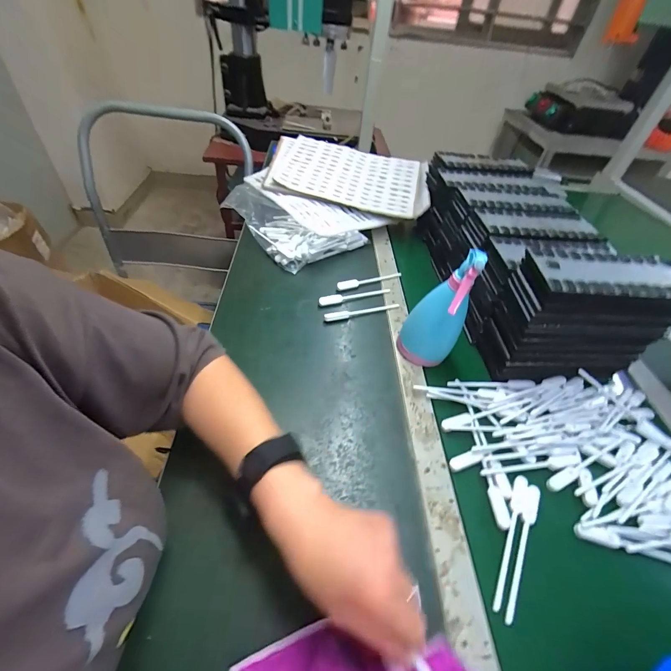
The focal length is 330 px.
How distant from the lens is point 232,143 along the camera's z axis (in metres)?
1.215

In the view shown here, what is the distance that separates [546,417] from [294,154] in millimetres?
775

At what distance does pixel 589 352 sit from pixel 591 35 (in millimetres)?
2271

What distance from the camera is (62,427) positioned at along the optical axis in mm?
226

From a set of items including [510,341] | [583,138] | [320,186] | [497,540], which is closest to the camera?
[497,540]

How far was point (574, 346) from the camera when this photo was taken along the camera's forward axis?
1.522 ft

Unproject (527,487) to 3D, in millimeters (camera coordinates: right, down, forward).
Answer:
(232, 184, 400)

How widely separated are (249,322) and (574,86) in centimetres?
200.0

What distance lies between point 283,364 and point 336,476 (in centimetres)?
17.7

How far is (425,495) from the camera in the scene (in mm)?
387

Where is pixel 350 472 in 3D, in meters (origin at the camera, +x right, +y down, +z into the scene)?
(0.018, 0.165, 0.400)

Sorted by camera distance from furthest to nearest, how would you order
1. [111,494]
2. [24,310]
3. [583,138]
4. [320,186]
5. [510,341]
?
1. [583,138]
2. [320,186]
3. [510,341]
4. [111,494]
5. [24,310]

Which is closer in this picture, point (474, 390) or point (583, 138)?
point (474, 390)

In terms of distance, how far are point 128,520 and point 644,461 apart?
1.956ft

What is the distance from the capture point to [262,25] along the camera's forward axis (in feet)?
3.565

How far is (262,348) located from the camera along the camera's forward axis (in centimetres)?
50.9

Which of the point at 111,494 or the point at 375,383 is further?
the point at 375,383

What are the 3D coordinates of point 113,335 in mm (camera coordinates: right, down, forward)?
(-181, 0, 271)

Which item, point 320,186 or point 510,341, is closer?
point 510,341

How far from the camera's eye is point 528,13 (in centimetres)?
196.2

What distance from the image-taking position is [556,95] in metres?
1.684

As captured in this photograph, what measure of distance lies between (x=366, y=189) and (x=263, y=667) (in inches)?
32.20

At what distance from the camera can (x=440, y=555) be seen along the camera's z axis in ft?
1.142
